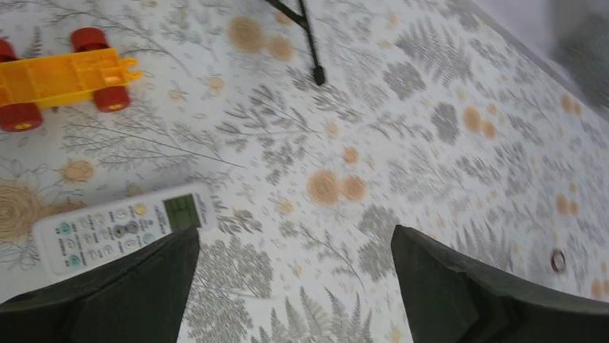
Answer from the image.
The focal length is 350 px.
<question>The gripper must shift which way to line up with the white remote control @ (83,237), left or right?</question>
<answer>left</answer>
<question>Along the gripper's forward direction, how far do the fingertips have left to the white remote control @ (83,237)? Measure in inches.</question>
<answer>2.3</answer>
